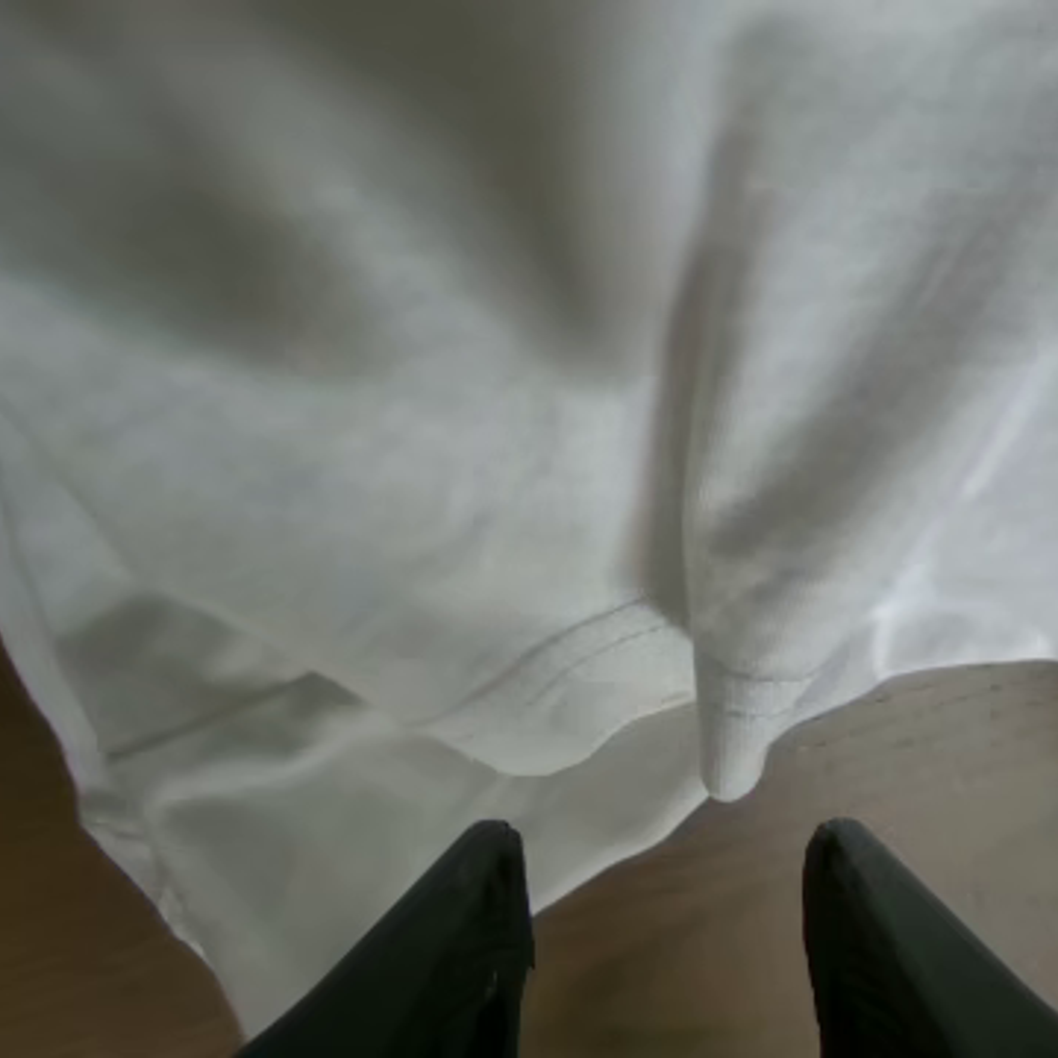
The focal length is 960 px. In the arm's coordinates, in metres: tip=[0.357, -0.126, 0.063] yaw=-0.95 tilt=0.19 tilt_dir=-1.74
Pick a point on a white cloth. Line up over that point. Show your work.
White cloth: at (495, 377)
Where the gripper would land: (598, 472)
Error right in the image ~ -0.016 m
Error up in the image ~ 0.017 m
Image right, in the arm's axes = (cos(yaw), sin(yaw)) = (cos(-0.95), sin(-0.95)) = (0.582, -0.813)
Image up, in the arm's axes = (-sin(yaw), cos(yaw)) = (0.813, 0.582)
Move = error right * image right + error up * image up = -0.016 * (0.582, -0.813) + 0.017 * (0.813, 0.582) = (0.005, 0.023) m
New position = tip + move = (0.357, -0.126) + (0.005, 0.023) = (0.362, -0.103) m
Distance to move = sqrt(0.005**2 + 0.023**2) = 0.024 m
Lined up already (within 0.02 m)? 0.024 >= 0.02, so no
